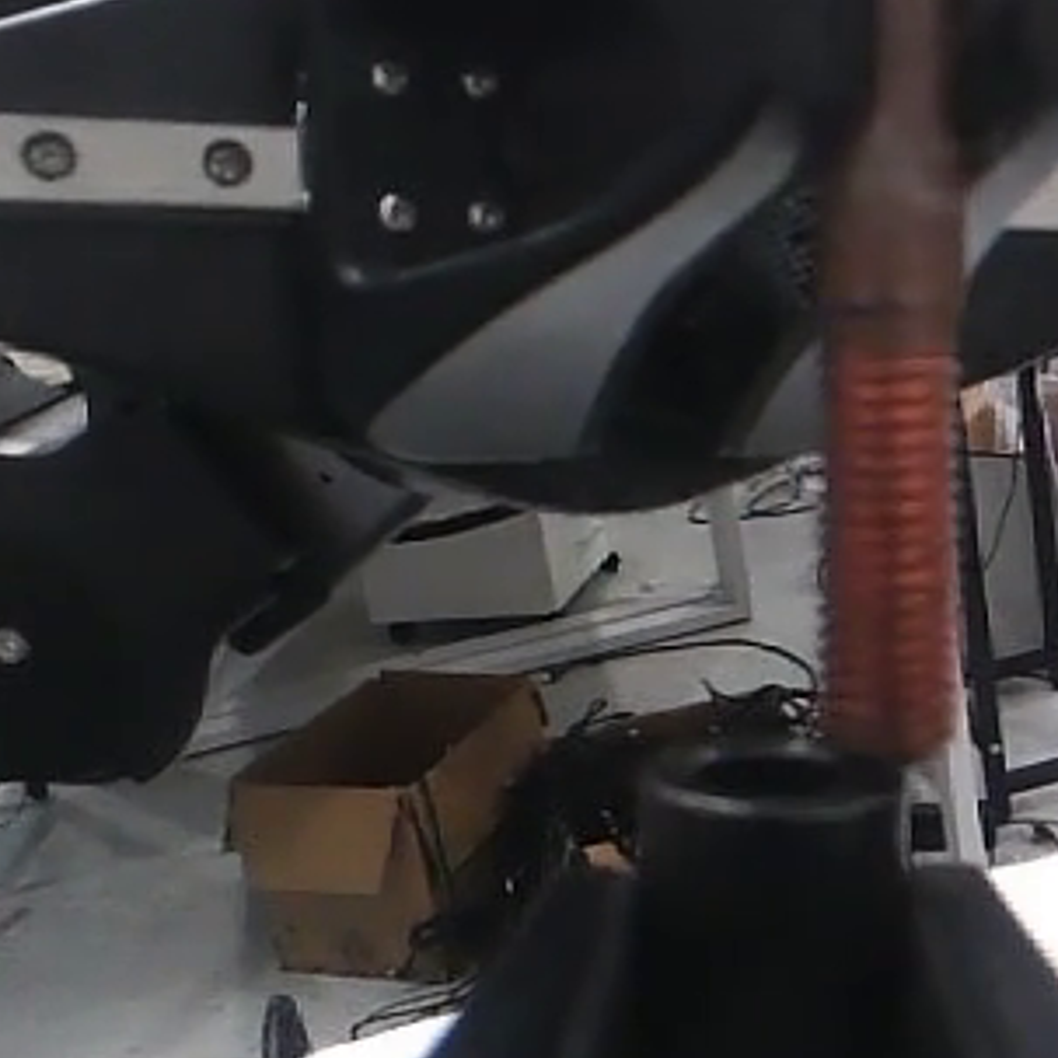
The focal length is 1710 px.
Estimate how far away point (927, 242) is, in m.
0.121
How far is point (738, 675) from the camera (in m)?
2.947
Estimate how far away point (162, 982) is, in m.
2.255
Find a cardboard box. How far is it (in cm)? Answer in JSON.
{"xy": [354, 822], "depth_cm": 211.8}
